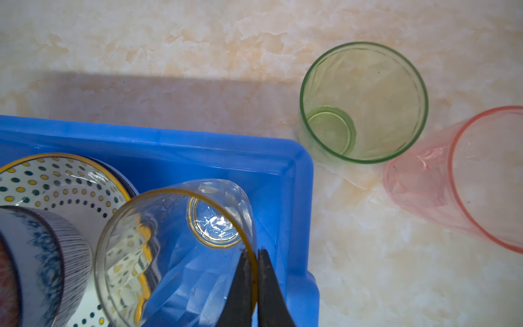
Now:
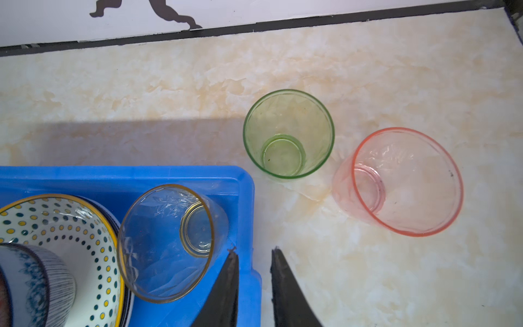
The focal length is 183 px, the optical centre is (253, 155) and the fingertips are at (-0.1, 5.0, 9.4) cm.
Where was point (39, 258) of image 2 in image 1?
[50, 227]
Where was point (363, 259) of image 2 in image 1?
[412, 260]
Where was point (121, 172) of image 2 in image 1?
[143, 135]
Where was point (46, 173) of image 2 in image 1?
[56, 129]
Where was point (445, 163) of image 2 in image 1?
out of view
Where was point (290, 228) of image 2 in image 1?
[330, 217]
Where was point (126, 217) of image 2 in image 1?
[150, 191]
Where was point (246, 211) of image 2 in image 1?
[304, 196]
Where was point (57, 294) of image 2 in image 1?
[72, 268]
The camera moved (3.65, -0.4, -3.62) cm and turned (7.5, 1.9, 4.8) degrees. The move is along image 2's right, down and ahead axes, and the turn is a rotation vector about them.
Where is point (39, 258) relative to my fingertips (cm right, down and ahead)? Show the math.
Match in image 1: (50, 227)
Lens distortion: small, but non-square pixels can throw off triangulation
Depth by eye ≈ 15.9 cm
Right of the camera ≈ -18.6 cm
Down from the camera ≈ 8.5 cm
Offset = (right, down, depth) - fingertips = (-18.6, 8.5, 15.9) - (-0.1, 5.0, 9.4) = (-18.5, 3.5, 6.5) cm
Between the fingers? no
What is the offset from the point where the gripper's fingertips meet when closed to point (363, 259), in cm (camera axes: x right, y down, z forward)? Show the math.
Match in image 1: (412, 260)
Lens distortion: small
Corrected for the turn = (412, 260) rotated by (-7.5, -1.9, -4.8) degrees = (424, 276)
Parallax in x = 424 - 363 = 61 px
Pixels from centre = 424 - 253 = 171 px
Depth = (focal length × move right - pixels from centre × move ahead) / parallax = (183 × 3.65 - 171 × (-3.62)) / 61 = (667.95 - (-619.02)) / 61 = 1286.97 / 61 = 21.1 cm
Right of the camera ≈ 12.7 cm
Down from the camera ≈ 11.3 cm
Offset = (right, down, depth) - fingertips = (12.7, 11.3, 21.1) - (-0.1, 5.0, 9.4) = (12.8, 6.3, 11.7) cm
Between the fingers? no
